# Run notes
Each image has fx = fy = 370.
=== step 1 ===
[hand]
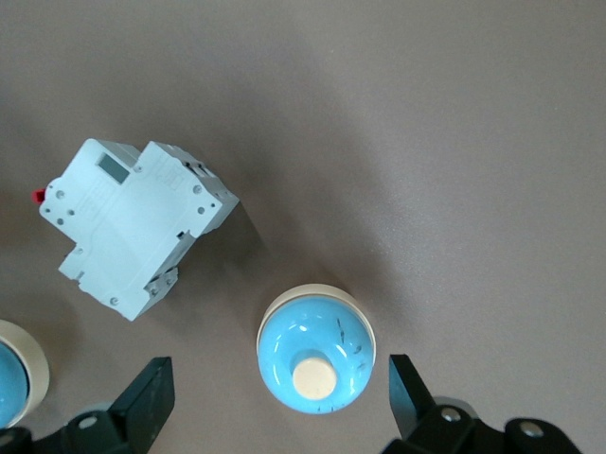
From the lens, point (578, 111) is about 0.182 meters away.
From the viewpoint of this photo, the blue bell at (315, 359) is 0.163 meters away.
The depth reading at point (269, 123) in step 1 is 0.190 meters.
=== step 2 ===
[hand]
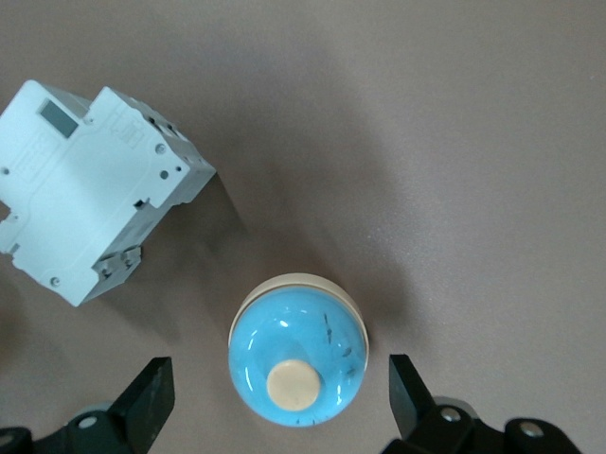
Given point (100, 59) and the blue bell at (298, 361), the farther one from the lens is point (100, 59).
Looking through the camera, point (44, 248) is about 0.139 meters away.
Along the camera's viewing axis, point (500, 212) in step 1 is 0.191 meters out.
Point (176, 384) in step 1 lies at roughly 0.212 meters from the camera.
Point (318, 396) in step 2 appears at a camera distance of 0.138 meters.
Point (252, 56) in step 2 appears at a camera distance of 0.160 meters.
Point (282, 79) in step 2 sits 0.161 meters from the camera.
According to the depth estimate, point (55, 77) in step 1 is 0.192 meters from the camera.
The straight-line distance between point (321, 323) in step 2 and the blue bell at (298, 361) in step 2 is 0.017 meters.
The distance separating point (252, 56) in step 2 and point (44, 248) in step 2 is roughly 0.115 meters.
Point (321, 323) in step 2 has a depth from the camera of 0.142 meters.
